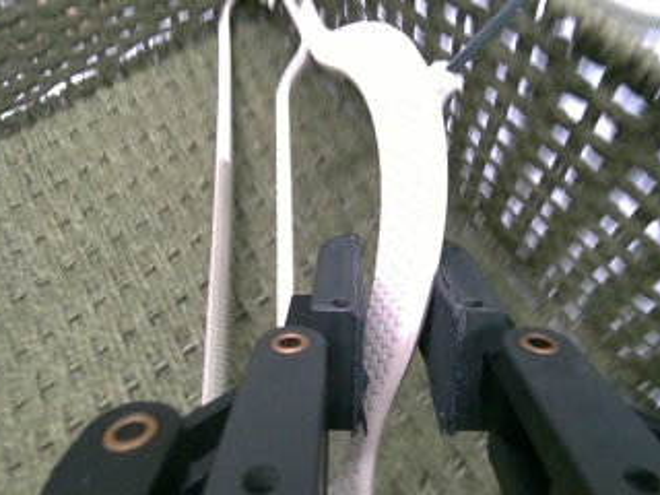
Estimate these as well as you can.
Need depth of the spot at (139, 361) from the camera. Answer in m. About 0.195 m.
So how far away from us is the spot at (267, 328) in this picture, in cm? About 19.6 cm.
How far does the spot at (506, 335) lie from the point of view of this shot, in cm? About 7.2 cm.
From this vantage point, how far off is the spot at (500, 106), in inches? About 5.8 in.
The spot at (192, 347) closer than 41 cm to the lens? Yes.
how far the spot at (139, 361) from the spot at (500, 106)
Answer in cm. About 17.6 cm.
